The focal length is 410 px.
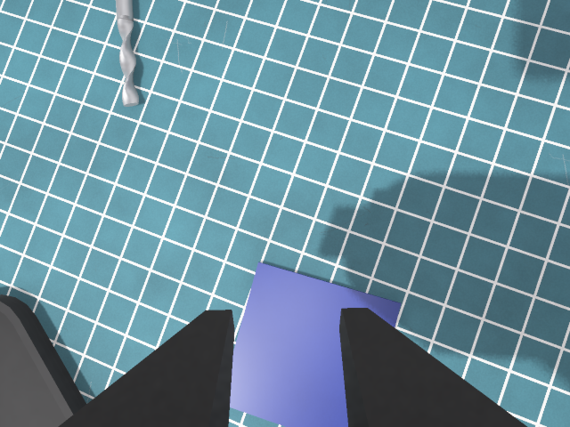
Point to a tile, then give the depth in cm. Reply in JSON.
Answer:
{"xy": [296, 349], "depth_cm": 20.1}

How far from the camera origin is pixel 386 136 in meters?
0.21

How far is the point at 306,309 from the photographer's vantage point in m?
0.20

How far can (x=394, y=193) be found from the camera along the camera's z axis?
8.05 inches

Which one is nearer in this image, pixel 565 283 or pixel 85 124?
pixel 565 283

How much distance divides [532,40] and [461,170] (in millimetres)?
73

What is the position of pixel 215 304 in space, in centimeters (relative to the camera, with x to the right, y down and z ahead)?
(-3.5, 4.7, 21.1)

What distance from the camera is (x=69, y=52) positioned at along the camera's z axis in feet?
0.77

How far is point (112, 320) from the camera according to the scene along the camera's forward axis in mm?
217

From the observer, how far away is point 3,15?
0.798ft

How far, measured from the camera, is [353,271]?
0.668 ft

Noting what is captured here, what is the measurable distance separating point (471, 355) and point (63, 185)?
227mm

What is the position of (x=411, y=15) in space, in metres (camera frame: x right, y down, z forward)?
(0.064, -0.101, 0.212)

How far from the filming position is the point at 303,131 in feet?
0.70

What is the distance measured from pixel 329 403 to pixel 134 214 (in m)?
0.14

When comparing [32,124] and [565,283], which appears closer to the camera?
[565,283]

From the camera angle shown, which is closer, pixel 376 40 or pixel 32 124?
pixel 376 40

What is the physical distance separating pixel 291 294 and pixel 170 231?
72 millimetres
